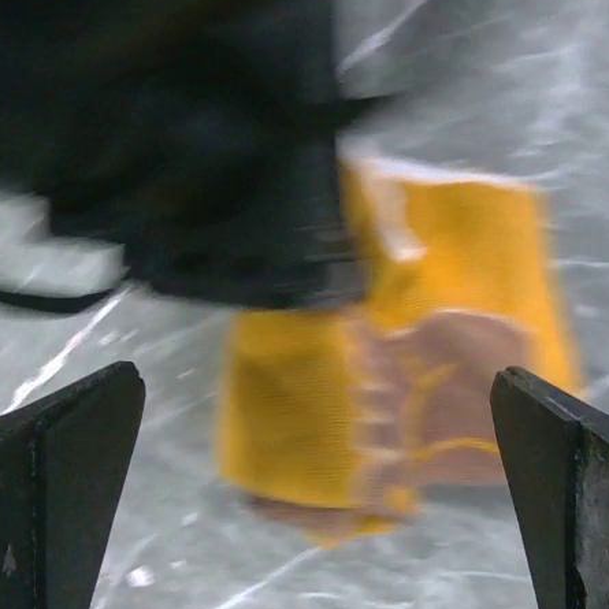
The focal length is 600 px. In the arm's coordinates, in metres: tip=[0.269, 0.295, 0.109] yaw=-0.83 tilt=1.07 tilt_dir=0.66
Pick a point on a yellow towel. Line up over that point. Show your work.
Yellow towel: at (355, 394)
Spot straight below the gripper: (297, 393)
Error right in the picture ≈ 0.021 m
Error up in the picture ≈ 0.000 m
Picture right, in the arm's axes = (cos(yaw), sin(yaw)) = (cos(-0.83), sin(-0.83)) = (0.675, -0.738)
Picture up, in the arm's axes = (-sin(yaw), cos(yaw)) = (0.738, 0.675)
Move = error right * picture right + error up * picture up = 0.021 * (0.675, -0.738) + 0.000 * (0.738, 0.675) = (0.014, -0.015) m
Goal = tip + move = (0.269, 0.295) + (0.014, -0.015) = (0.283, 0.280) m
Length of the move = sqrt(0.014^2 + (-0.015)^2) = 0.021 m
Lined up already (within 0.02 m)? 0.021 >= 0.02, so no
